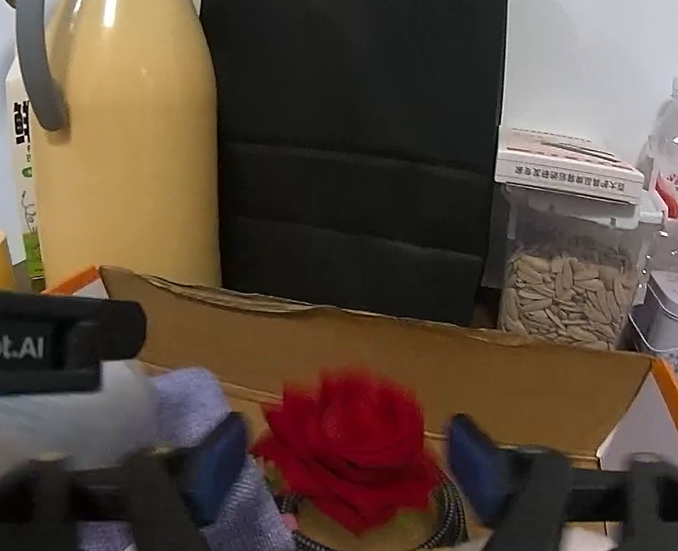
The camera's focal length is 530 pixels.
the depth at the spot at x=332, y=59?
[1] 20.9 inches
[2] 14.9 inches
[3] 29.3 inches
2
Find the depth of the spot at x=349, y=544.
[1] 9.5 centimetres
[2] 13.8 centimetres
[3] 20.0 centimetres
3
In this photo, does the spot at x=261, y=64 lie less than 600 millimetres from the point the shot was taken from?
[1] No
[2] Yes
2
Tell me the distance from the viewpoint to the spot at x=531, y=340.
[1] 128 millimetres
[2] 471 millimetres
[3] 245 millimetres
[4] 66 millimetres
3
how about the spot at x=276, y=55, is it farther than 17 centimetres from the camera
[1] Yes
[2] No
1
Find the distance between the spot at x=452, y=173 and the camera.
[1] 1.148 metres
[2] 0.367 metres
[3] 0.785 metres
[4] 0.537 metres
2
